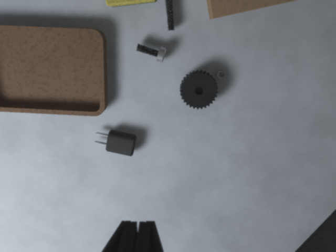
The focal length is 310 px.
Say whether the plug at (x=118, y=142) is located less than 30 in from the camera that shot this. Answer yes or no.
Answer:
Yes
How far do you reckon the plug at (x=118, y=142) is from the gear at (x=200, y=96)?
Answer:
4.7 in
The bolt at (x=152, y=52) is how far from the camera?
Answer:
14.6 in
